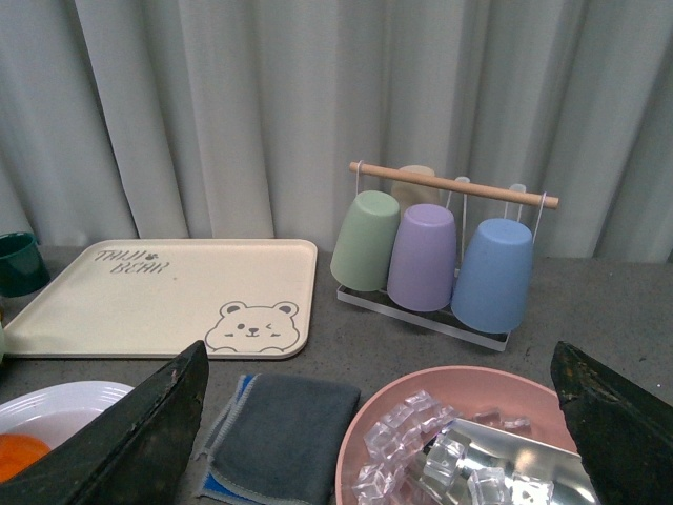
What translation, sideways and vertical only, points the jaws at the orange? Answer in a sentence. The horizontal and vertical correction to target the orange is 285 millimeters left and 256 millimeters down.
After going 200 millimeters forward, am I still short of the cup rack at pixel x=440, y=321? yep
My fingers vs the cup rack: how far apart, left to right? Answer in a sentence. The side-to-side move that centers the gripper on the cup rack is 119 millimeters right.
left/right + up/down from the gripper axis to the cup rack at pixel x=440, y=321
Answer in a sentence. The alignment correction needed for the cup rack at pixel x=440, y=321 in the gripper frame is 119 millimeters right and 261 millimeters down.
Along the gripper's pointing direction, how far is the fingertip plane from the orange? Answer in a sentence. Depth-wise, along the approach, the orange lies in front of the fingers by 152 millimeters.
